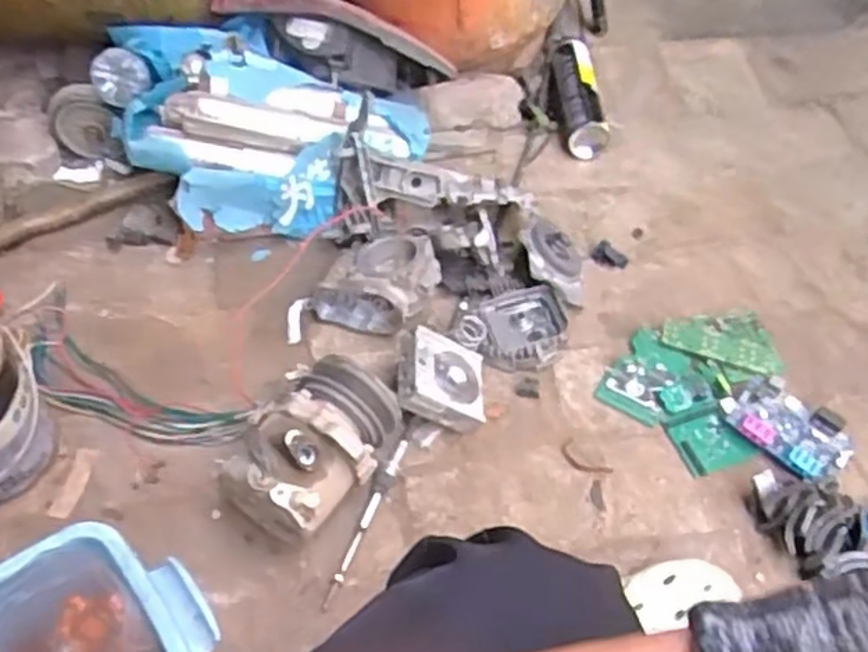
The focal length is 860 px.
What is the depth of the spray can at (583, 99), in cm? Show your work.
Opposite edges: (561, 41), (591, 160)
Physical span ≈ 16.0 cm
Apparent span = √((591 − 561)² + (160 − 41)²) = 123 px
Depth = focal length × physical span ÷ apparent span = 860 × 16.0 ÷ 123 = 111.9 cm
